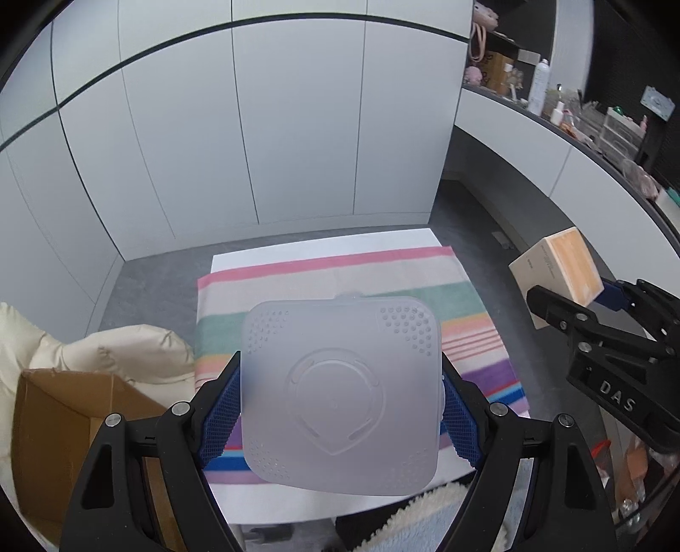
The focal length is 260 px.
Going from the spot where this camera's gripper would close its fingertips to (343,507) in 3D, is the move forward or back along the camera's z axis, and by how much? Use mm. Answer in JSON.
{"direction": "forward", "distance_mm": 137}

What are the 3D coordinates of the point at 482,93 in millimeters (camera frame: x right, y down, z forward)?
(557, -751, 682)

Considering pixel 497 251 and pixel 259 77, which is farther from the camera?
pixel 497 251

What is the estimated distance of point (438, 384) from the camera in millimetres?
83

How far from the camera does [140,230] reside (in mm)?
1061

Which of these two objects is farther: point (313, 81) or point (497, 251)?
point (497, 251)

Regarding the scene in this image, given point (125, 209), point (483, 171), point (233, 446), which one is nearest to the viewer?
point (233, 446)

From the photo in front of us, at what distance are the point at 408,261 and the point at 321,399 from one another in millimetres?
511

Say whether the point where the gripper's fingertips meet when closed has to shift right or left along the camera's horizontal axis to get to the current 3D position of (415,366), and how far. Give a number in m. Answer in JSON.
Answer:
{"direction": "right", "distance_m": 0.027}

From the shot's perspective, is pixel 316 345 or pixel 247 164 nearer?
pixel 316 345

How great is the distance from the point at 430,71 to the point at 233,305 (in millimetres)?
1092

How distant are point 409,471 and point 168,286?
1.304 meters

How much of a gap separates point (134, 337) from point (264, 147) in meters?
0.870

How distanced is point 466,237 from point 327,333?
1473mm

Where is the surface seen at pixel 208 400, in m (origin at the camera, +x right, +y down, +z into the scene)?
(-0.044, 0.038, 0.074)

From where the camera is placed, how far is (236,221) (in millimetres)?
1174

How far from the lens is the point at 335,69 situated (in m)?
0.709

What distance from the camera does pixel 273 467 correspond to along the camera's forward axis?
84 millimetres

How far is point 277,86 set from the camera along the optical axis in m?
0.727

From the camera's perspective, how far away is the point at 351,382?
3.44 inches

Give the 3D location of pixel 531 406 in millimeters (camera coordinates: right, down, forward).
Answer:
(765, 473, 744)

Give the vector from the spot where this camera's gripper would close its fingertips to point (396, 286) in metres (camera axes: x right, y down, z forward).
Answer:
(0.116, -0.036, 0.385)

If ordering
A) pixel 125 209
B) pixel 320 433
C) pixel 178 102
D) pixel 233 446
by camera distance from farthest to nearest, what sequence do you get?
pixel 125 209
pixel 178 102
pixel 233 446
pixel 320 433

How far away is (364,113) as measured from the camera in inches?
34.24

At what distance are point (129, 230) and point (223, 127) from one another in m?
0.771

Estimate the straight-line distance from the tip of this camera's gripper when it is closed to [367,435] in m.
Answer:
0.053

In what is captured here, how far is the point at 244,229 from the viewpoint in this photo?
1.218 metres
